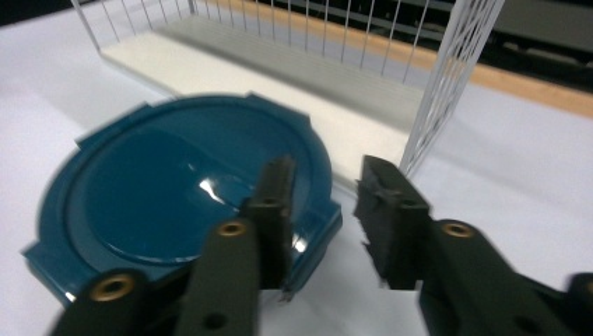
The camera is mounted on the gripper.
Give me the depth of the dark blue clip-on lid at 182,203. I need it in centimeters. Answer: 15.6 centimeters
Give me the depth of the surface at 190,249. I need it in centimeters. Answer: 12.0 centimeters
Give me the depth of the surface at 320,321. I need it in centimeters. Answer: 17.5 centimeters
Give me the depth of the surface at 46,240. I need it in centimeters. Answer: 13.5 centimeters
